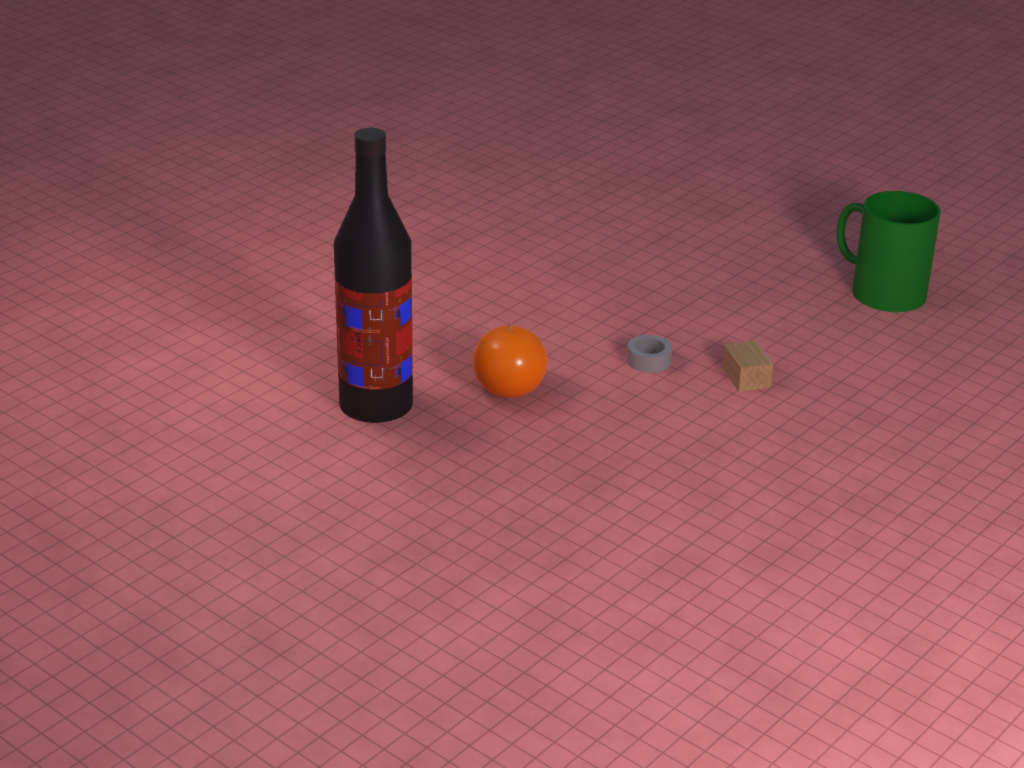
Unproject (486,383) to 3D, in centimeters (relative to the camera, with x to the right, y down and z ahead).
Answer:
(-2.6, -0.1, 187.5)

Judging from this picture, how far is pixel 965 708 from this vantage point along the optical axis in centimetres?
151.1

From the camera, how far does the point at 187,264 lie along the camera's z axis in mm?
2132

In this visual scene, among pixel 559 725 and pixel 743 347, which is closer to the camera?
pixel 559 725

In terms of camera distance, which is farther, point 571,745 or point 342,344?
point 342,344

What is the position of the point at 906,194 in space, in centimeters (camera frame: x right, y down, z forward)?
(44.8, -21.5, 208.1)

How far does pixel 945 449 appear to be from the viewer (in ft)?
6.024

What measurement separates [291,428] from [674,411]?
392 mm

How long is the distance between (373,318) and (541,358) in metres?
0.189

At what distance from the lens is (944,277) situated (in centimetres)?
214.3

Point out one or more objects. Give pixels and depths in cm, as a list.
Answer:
- bottle (373, 294): 177.7 cm

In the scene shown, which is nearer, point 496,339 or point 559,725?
point 559,725

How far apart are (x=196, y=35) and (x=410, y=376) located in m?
1.084

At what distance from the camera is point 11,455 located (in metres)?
1.794

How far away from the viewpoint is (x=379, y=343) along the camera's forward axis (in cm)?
180.7

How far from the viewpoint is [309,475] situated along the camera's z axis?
1.775 m

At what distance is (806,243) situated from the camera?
220.9 centimetres

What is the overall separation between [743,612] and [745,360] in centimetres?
38.3
